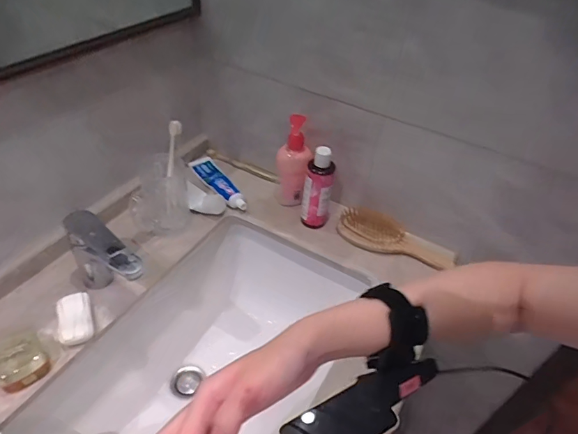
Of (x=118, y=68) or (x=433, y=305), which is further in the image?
(x=118, y=68)

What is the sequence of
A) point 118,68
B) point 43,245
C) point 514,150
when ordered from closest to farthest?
1. point 514,150
2. point 43,245
3. point 118,68

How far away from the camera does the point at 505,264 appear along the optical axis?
37.4cm

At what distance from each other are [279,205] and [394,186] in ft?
0.752

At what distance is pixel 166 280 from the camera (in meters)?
0.818

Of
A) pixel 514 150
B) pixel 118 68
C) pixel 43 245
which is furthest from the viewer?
pixel 118 68

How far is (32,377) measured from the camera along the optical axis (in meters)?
0.533

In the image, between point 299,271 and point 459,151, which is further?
point 299,271

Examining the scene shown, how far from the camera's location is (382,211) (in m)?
0.806

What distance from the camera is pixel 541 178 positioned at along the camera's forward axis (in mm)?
620

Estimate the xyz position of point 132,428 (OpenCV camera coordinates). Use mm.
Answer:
(-254, 345, 674)

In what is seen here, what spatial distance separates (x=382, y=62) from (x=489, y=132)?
191 mm

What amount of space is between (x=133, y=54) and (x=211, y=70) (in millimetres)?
148

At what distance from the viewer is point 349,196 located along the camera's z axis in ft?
2.725

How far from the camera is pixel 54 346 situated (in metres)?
0.575

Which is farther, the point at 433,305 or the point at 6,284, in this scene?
the point at 6,284

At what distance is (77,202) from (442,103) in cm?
61.8

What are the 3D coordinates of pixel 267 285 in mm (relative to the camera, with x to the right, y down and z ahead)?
(-44, 138, 838)

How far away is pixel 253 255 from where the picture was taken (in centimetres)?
83.1

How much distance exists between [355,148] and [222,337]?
1.474ft

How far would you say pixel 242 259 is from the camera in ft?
2.736

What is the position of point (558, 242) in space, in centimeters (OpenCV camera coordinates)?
(45.0, 4.2, 69.1)

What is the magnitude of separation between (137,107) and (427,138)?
1.804 feet
